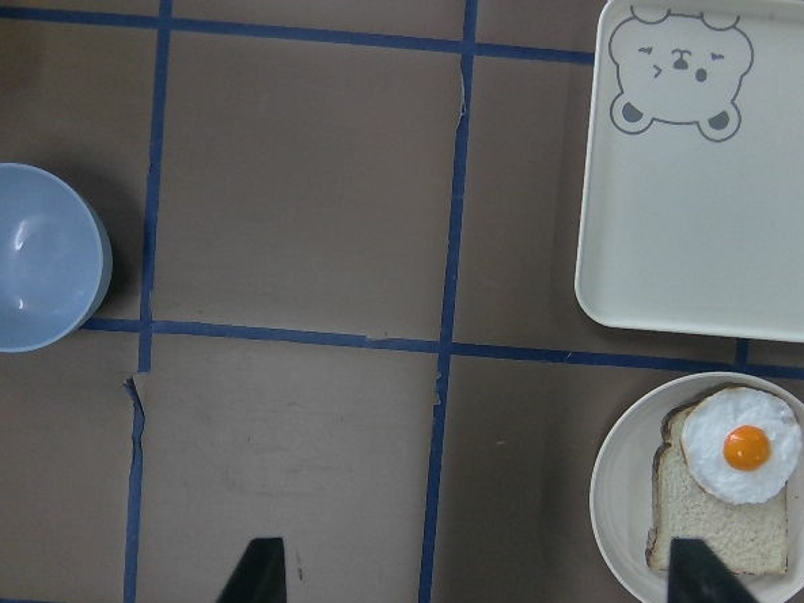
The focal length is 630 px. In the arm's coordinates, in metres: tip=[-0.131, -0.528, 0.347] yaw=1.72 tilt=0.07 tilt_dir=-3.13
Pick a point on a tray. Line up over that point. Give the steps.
Tray: at (716, 223)
Going straight down, the gripper lands at: (435, 383)
Gap right in the image ≈ 0.226 m
Gap up in the image ≈ 0.128 m
Image right, in the arm's axes = (cos(yaw), sin(yaw)) = (cos(1.72), sin(1.72)) = (-0.149, 0.989)
Image up, in the arm's axes = (-sin(yaw), cos(yaw)) = (-0.989, -0.149)
Move = gap right × image right + gap up × image up = 0.226 × (-0.149, 0.989) + 0.128 × (-0.989, -0.149) = (-0.160, 0.204) m
Goal = tip + move = (-0.131, -0.528) + (-0.160, 0.204) = (-0.291, -0.324) m
Distance to move = √((-0.160)² + 0.204²) = 0.259 m
Lined up to begin with (within 0.02 m)? 0.259 ≥ 0.02, so no
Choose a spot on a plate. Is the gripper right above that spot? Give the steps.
Plate: at (619, 495)
Going straight down, the gripper lands at: (435, 383)
Gap right in the image ≈ 0.147 m
Gap up in the image ≈ -0.089 m
Image right, in the arm's axes = (cos(yaw), sin(yaw)) = (cos(1.72), sin(1.72)) = (-0.149, 0.989)
Image up, in the arm's axes = (-sin(yaw), cos(yaw)) = (-0.989, -0.149)
Move = gap right × image right + gap up × image up = 0.147 × (-0.149, 0.989) + (-0.089) × (-0.989, -0.149) = (0.066, 0.159) m
Goal = tip + move = (-0.131, -0.528) + (0.066, 0.159) = (-0.065, -0.369) m
Distance to move = √(0.066² + 0.159²) = 0.172 m
Lined up (within 0.02 m)? 0.172 ≥ 0.02, so no
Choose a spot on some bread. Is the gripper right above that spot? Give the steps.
Bread: at (747, 535)
Going straight down, the gripper lands at: (435, 383)
Gap right in the image ≈ 0.245 m
Gap up in the image ≈ -0.119 m
Image right, in the arm's axes = (cos(yaw), sin(yaw)) = (cos(1.72), sin(1.72)) = (-0.149, 0.989)
Image up, in the arm's axes = (-sin(yaw), cos(yaw)) = (-0.989, -0.149)
Move = gap right × image right + gap up × image up = 0.245 × (-0.149, 0.989) + (-0.119) × (-0.989, -0.149) = (0.081, 0.260) m
Goal = tip + move = (-0.131, -0.528) + (0.081, 0.260) = (-0.050, -0.268) m
Distance to move = √(0.081² + 0.260²) = 0.272 m
Lined up (within 0.02 m)? 0.272 ≥ 0.02, so no
